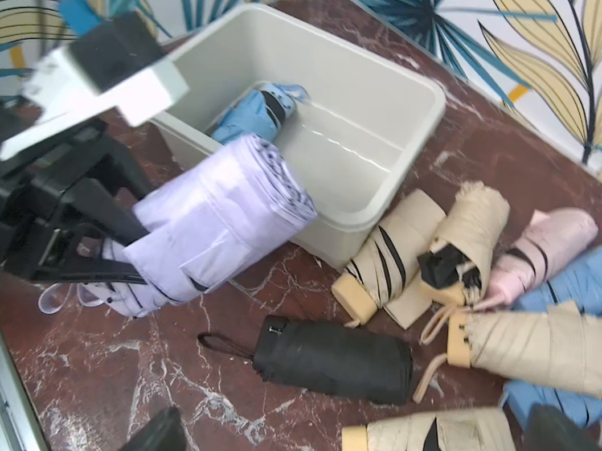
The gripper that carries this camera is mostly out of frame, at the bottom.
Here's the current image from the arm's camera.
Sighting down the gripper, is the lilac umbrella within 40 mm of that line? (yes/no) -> No.
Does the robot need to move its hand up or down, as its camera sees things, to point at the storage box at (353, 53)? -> up
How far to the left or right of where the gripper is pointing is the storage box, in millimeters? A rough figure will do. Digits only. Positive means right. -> -9
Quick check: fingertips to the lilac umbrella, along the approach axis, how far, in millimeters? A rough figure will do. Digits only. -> 140
